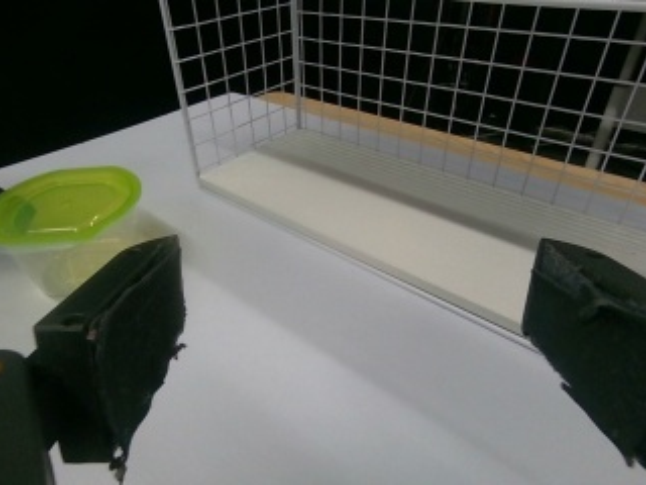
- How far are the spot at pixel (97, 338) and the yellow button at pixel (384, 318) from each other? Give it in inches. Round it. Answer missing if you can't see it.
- missing
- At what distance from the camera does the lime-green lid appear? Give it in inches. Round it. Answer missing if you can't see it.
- 12 inches
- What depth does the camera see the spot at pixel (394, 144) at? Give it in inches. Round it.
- 19 inches
